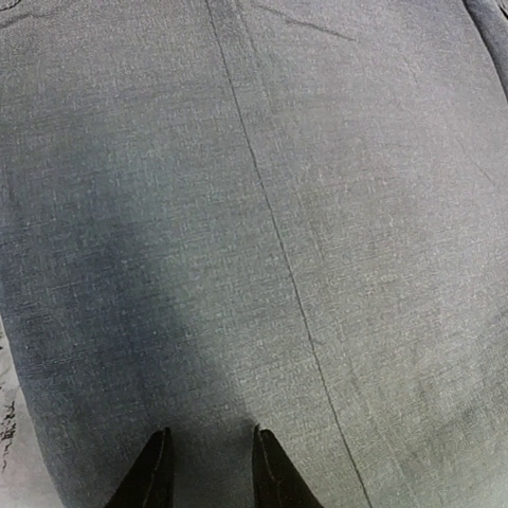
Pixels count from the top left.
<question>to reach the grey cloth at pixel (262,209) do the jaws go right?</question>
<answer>Yes.</answer>
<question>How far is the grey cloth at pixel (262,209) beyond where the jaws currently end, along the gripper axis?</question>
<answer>41 millimeters from the fingertips.</answer>
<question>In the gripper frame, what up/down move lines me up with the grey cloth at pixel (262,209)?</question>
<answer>You'd move 57 millimeters up.</answer>
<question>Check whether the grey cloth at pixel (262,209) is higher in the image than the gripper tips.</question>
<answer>Yes.</answer>
